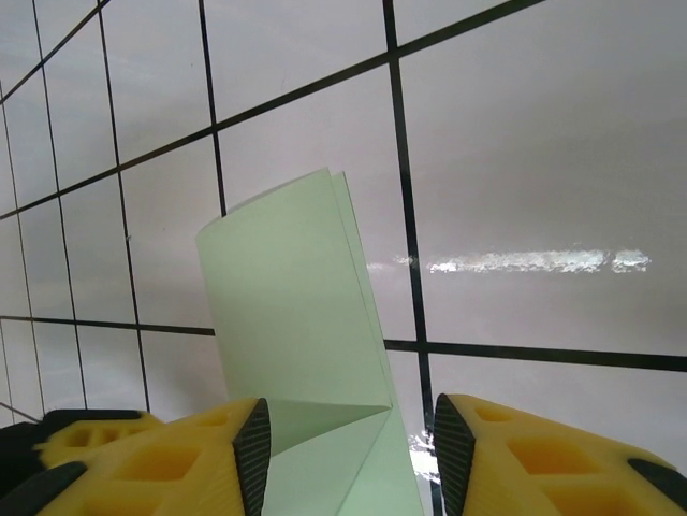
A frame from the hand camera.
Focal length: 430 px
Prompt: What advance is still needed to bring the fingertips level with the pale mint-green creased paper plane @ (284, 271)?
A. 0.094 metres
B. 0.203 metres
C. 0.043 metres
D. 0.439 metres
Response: A. 0.094 metres

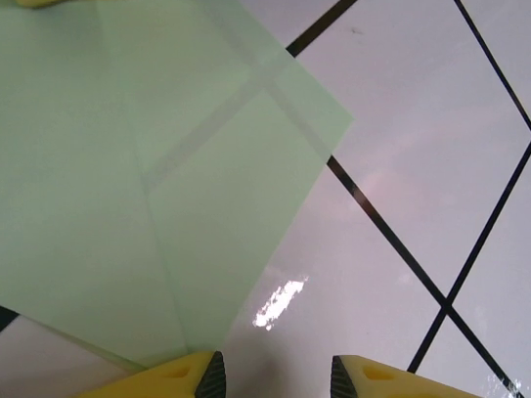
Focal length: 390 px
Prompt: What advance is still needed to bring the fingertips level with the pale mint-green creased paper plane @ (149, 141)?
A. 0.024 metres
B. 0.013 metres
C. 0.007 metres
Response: A. 0.024 metres

